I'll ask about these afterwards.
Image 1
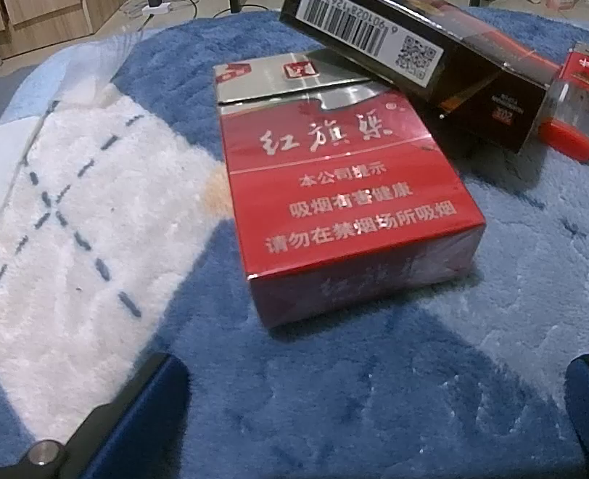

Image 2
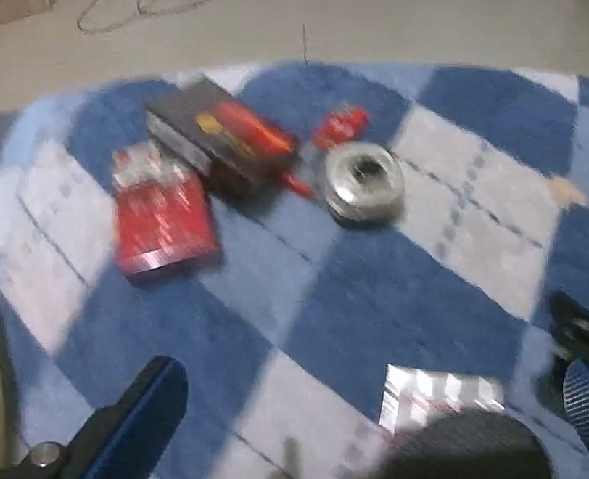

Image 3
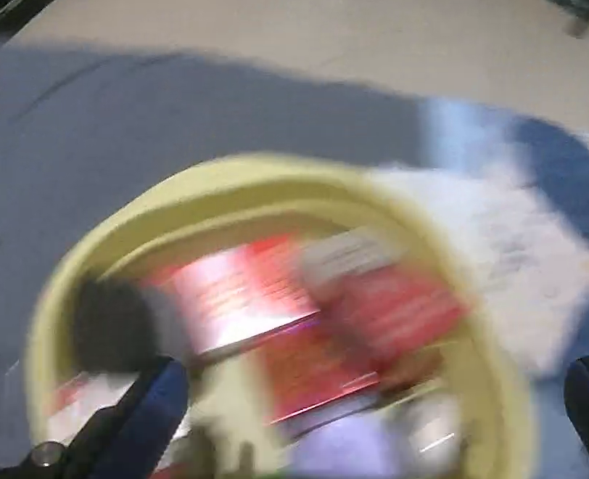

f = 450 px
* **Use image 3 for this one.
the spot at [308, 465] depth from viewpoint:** 20.5 centimeters
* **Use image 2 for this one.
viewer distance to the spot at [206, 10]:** 133.6 centimeters
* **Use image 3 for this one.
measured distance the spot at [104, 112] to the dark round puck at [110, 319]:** 19.1 centimeters
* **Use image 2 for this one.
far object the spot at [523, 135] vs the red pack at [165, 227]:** the spot at [523, 135]
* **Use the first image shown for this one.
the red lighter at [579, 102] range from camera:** 14.2 centimeters
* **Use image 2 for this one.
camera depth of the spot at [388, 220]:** 27.5 centimeters
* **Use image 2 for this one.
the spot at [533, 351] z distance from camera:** 22.6 centimeters
